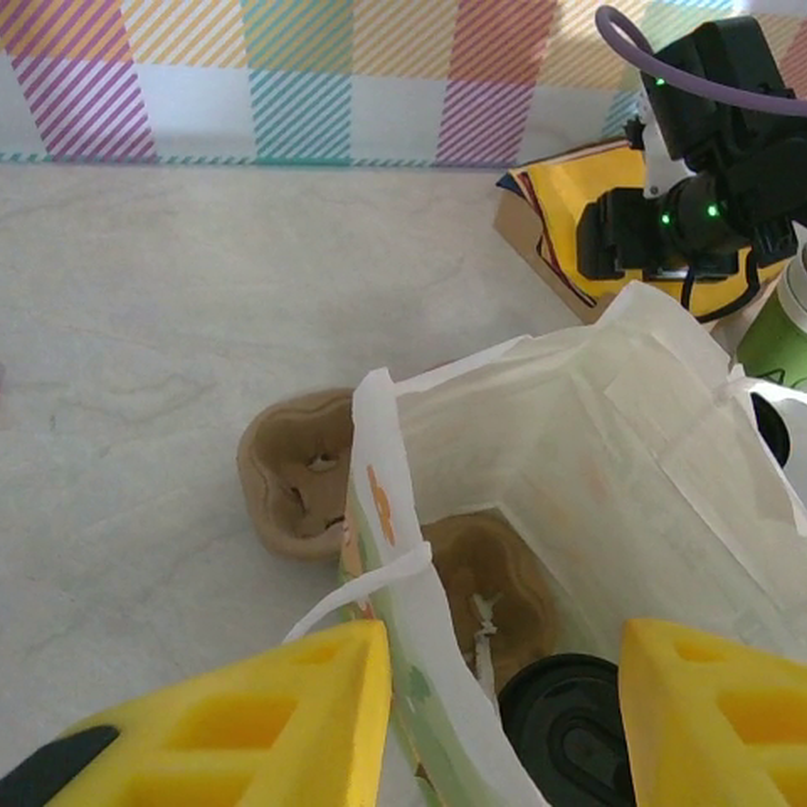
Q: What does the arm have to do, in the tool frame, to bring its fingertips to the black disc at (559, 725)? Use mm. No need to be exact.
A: 25 right / 173 down / 124 forward
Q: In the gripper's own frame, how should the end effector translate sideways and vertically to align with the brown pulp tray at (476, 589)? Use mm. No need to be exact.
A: 14 left / 219 down
